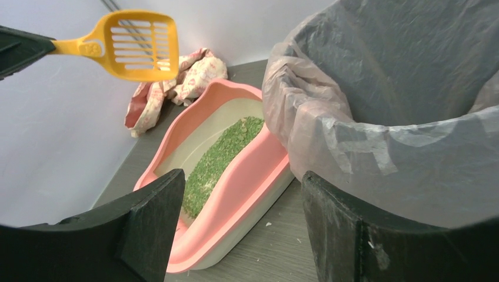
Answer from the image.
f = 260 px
the litter box located at (x=257, y=177) offset from gripper (L/R) - right by 2 cm
forward reach from the fingertips to the litter box located at (x=257, y=177) - 14 cm
